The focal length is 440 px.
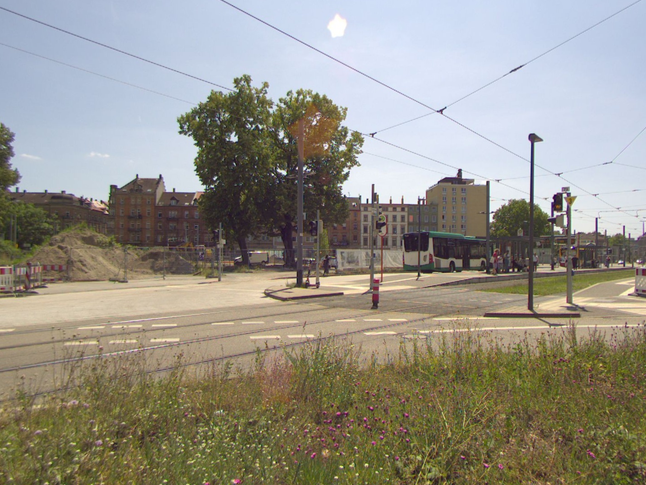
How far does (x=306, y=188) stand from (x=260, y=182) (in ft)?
17.5

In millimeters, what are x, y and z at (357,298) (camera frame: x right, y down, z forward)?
(1152, 1779, 14706)

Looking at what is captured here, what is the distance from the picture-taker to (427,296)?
15.9 m

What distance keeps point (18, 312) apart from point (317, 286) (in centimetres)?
1099

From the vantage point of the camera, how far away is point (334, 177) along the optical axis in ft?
172

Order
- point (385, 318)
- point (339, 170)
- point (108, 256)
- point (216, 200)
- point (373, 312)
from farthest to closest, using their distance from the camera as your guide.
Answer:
point (339, 170)
point (216, 200)
point (108, 256)
point (373, 312)
point (385, 318)

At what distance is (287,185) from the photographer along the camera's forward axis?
4748 cm

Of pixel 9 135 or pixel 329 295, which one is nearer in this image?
pixel 329 295

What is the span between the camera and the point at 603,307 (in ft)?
42.9

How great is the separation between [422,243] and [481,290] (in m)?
14.8

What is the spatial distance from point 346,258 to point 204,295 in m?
22.2

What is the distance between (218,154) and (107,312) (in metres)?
37.6

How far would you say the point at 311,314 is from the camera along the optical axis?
420 inches

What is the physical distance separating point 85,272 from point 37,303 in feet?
57.6

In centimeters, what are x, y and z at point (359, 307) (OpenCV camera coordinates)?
(100, 174, 1245)

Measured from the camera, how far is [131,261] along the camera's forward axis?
37271 mm

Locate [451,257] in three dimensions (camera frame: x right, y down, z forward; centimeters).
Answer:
(1027, 116, 3582)

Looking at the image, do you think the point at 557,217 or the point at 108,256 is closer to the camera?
the point at 557,217

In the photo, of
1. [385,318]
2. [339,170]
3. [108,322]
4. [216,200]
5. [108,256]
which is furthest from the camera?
[339,170]

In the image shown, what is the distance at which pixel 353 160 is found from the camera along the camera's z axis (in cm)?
5481

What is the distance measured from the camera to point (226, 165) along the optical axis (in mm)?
46237

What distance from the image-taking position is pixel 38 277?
81.7 feet

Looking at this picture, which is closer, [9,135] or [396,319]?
[396,319]
